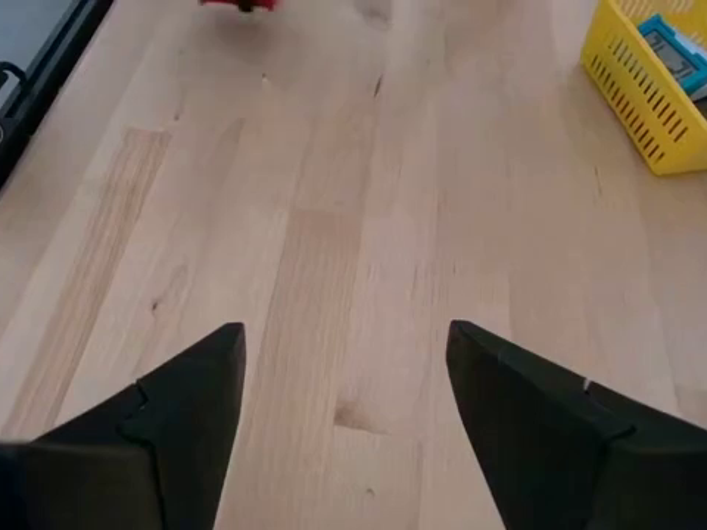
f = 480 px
Need the camera-distance difference: the point at (685, 186) minus the point at (348, 299). Answer in inches. No need to be exact. Digits only.
3
Let me know the depth of the point at (545, 146). Answer in inches. No need to be exact. Digits only.
14
Depth to the point at (507, 136), please. Answer in inches. No need to be exact. Digits only.
14
